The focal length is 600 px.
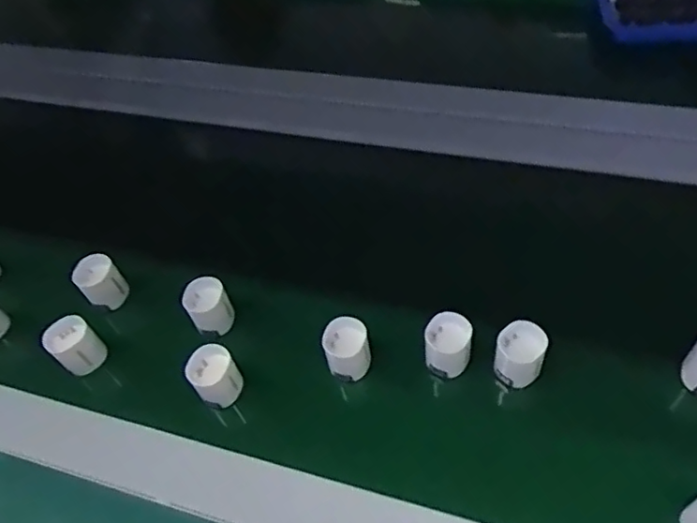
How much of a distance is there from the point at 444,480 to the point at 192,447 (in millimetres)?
173

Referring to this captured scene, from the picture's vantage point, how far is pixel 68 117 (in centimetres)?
63.4

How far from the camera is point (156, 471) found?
0.38 meters

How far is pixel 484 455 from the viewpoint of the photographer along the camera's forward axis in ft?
1.37

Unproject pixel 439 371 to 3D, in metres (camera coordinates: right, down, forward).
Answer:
(0.061, 0.074, 0.403)

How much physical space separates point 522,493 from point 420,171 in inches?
12.01

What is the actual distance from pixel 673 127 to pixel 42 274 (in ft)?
1.84

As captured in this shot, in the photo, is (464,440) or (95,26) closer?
(464,440)

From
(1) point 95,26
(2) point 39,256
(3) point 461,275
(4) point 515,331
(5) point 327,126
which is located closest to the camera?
(4) point 515,331

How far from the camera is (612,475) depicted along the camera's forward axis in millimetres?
392

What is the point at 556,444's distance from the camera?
15.96 inches

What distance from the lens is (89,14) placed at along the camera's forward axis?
107.9 centimetres

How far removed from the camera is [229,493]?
1.204 ft

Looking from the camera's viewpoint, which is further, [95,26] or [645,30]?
[95,26]

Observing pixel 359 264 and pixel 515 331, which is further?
pixel 359 264

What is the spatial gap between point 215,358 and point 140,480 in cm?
8.8

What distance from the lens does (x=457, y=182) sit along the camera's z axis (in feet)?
1.92

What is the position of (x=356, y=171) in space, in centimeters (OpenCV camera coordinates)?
(0.8, -9.0, 60.1)

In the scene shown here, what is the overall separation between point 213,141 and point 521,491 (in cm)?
44.1

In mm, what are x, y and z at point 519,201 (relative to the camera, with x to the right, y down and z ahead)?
(170, -60, 598)

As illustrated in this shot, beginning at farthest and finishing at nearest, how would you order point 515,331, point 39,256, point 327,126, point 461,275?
point 461,275, point 327,126, point 39,256, point 515,331

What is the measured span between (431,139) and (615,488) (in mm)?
332

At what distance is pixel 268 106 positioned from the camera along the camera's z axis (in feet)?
1.91
